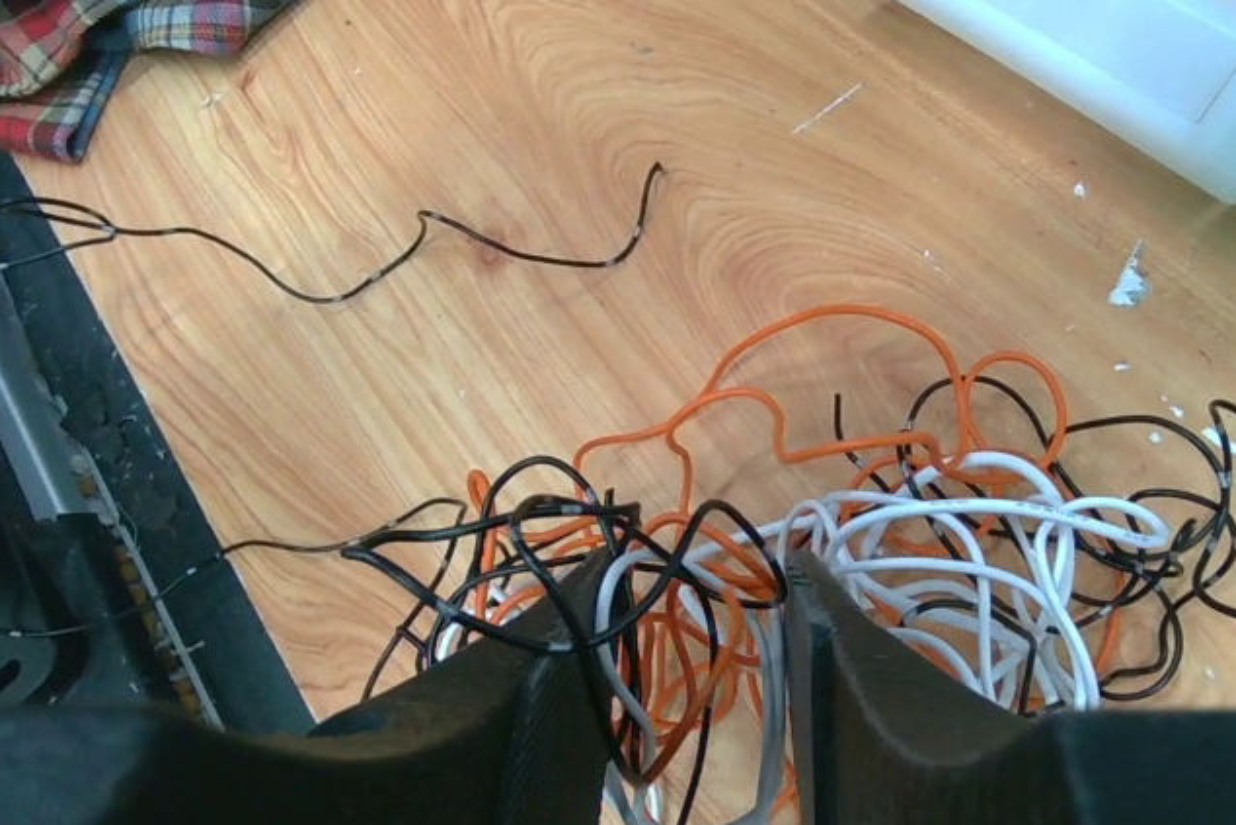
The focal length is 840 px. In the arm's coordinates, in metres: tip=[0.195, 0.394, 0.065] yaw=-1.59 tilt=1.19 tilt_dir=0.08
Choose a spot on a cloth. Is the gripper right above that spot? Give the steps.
Cloth: pixel (20, 57)
Spot straight below the gripper: (725, 586)
Offset right in the image ~ -0.263 m
Offset up in the image ~ 0.198 m
Image right, in the arm's axes = (cos(yaw), sin(yaw)) = (cos(-1.59), sin(-1.59)) = (-0.019, -1.000)
Image up, in the arm's axes = (-sin(yaw), cos(yaw)) = (1.000, -0.019)
Move = offset right * image right + offset up * image up = -0.263 * (-0.019, -1.000) + 0.198 * (1.000, -0.019) = (0.203, 0.259) m
Target = tip + move = (0.195, 0.394) + (0.203, 0.259) = (0.398, 0.653) m
Length of the move = sqrt(0.203**2 + 0.259**2) = 0.329 m
Lined up (within 0.02 m)? 0.329 >= 0.02, so no
